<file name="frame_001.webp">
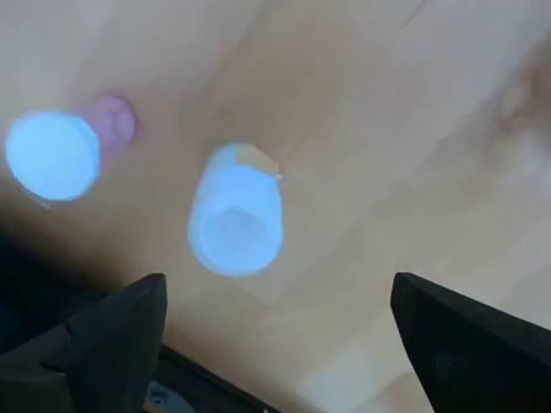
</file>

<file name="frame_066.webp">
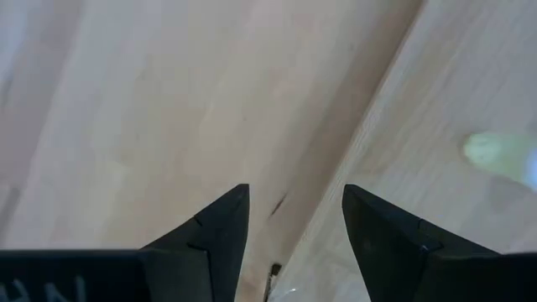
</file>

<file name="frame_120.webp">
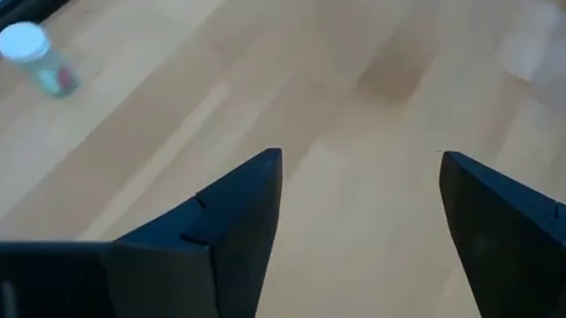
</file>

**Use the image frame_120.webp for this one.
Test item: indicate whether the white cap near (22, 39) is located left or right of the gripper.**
left

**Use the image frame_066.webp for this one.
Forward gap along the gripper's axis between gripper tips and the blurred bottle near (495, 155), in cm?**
7.0 centimeters

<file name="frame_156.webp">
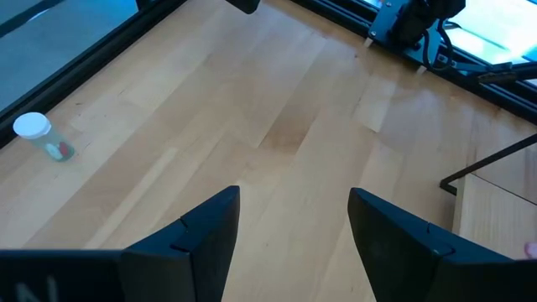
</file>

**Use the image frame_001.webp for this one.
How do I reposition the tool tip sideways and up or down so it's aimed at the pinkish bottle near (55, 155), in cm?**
6.6 centimeters left, then 3.4 centimeters up

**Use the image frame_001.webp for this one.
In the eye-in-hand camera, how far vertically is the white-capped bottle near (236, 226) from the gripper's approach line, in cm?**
1.1 centimeters up

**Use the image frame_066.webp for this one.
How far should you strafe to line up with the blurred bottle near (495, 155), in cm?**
13.8 centimeters right

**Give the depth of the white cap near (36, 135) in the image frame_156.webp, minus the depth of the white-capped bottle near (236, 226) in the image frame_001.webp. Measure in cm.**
12.8 centimeters

